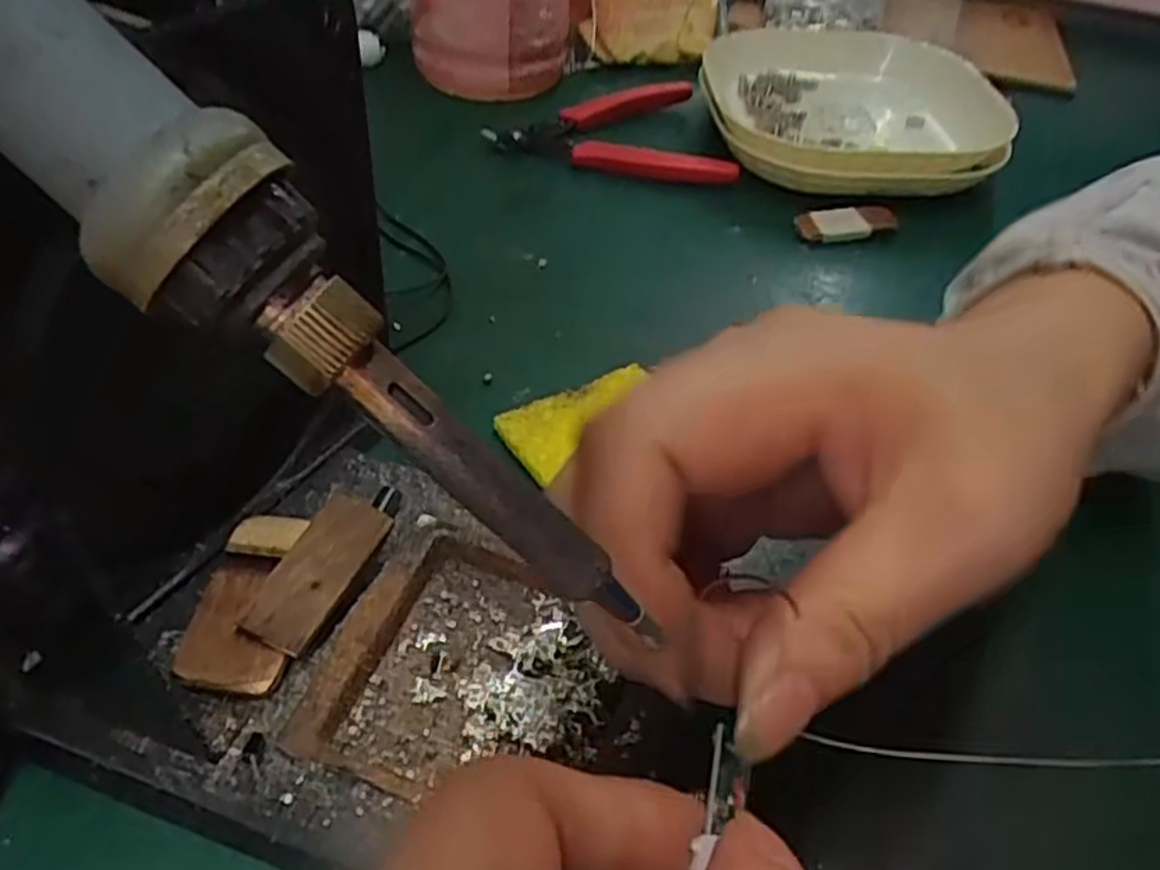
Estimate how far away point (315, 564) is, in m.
0.196
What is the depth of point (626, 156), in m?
0.404
